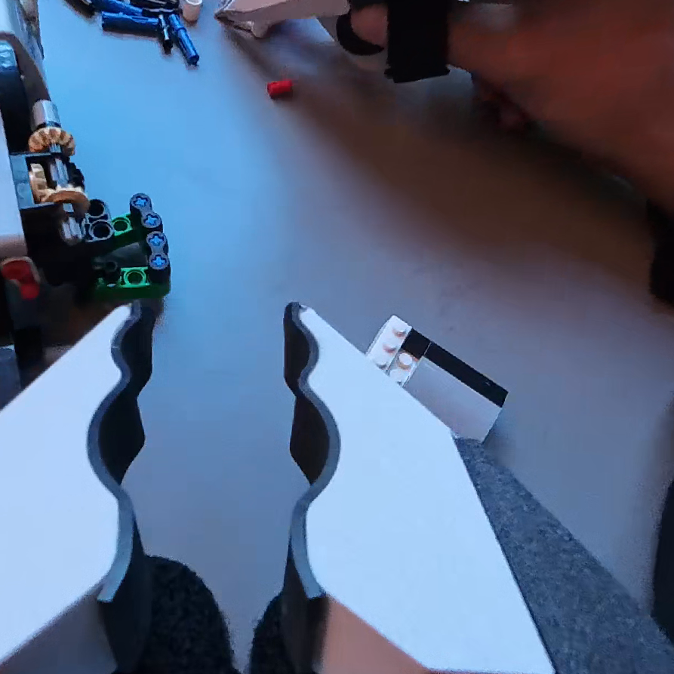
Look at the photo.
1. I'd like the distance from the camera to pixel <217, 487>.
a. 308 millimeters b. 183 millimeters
b. 183 millimeters
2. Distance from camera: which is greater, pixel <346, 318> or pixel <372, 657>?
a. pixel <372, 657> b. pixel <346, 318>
b. pixel <346, 318>
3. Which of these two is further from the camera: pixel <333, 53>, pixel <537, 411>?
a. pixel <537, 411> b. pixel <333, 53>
b. pixel <333, 53>
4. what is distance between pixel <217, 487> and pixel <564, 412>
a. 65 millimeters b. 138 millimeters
b. 138 millimeters
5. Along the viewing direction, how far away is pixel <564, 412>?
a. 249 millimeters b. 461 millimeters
a. 249 millimeters
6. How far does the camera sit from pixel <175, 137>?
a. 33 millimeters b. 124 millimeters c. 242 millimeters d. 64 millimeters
c. 242 millimeters
